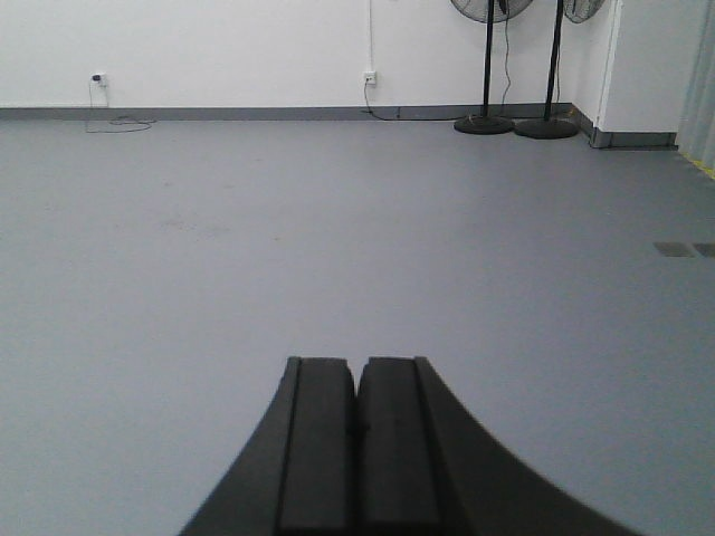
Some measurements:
Prompt: How far is it from the white column located at (642, 67) over to pixel (520, 403)?
1: 4.0ft 2: 2.8ft 3: 5.7ft 4: 8.2ft
Response: 4

Prompt: dist pixel (470, 117) to pixel (168, 218)?
1: 3.5ft 2: 7.4ft 3: 15.6ft
Response: 2

Prompt: From this vantage point, how far off is the white column located at (642, 67)?
1: 21.2ft 2: 10.2ft
Response: 2

Prompt: Can you tell how far pixel (227, 251) is from the camera?
1: 2.8ft 2: 7.3ft 3: 4.5ft
Response: 2

Prompt: Let me know the depth of pixel (520, 403).
1: 2.7ft 2: 1.6ft 3: 4.6ft
Response: 3

Prompt: Please report the distance between the lens and pixel (676, 222).
1: 7.7ft 2: 14.4ft
Response: 1

Prompt: Depth of pixel (168, 218) from the viewer?
1: 17.1ft 2: 24.4ft 3: 12.0ft 4: 8.4ft
Response: 4

Prompt: What is the depth value of pixel (470, 117)?
1: 23.3ft 2: 12.6ft 3: 43.1ft
Response: 2

